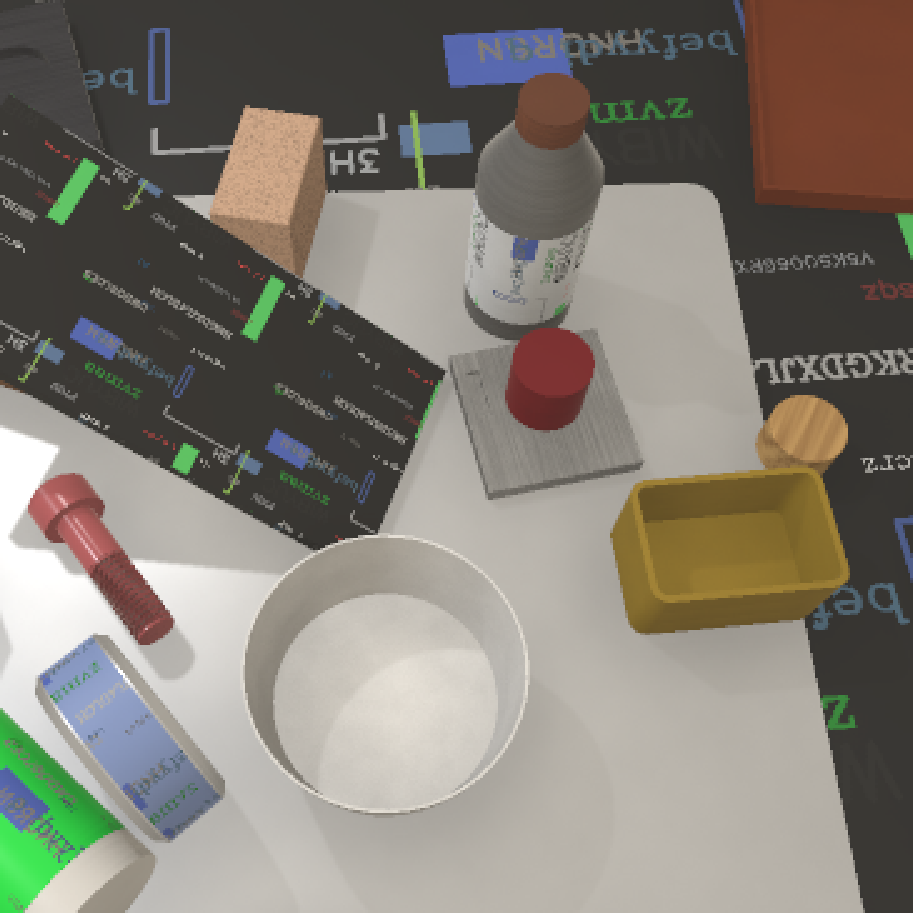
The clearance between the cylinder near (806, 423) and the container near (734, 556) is 0.017 m.
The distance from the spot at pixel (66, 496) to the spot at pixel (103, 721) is 0.137 m.
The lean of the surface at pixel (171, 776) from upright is 42 deg.
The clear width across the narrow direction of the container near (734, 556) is 0.052 m.
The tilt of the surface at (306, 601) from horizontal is 82 deg.
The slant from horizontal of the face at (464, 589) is 83 deg.
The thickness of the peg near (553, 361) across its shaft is 0.039 m.
